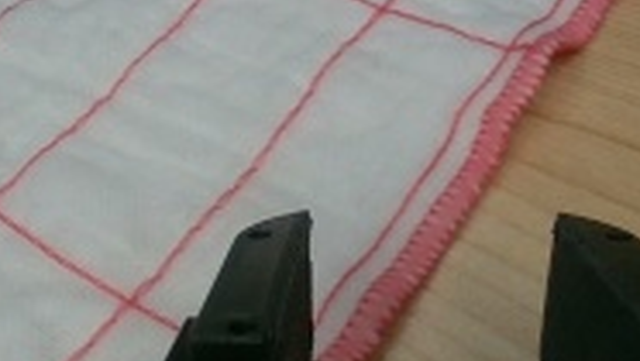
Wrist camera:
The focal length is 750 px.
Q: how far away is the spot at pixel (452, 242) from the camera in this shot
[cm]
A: Approximately 15.1 centimeters.
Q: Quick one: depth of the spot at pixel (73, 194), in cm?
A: Looks like 17.4 centimeters.
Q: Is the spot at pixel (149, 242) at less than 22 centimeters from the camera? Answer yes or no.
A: Yes.
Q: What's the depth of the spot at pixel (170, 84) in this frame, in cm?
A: 19.2 centimeters or so.
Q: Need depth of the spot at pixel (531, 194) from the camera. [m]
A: It's 0.155 meters away.
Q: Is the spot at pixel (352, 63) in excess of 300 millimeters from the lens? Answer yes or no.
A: No.
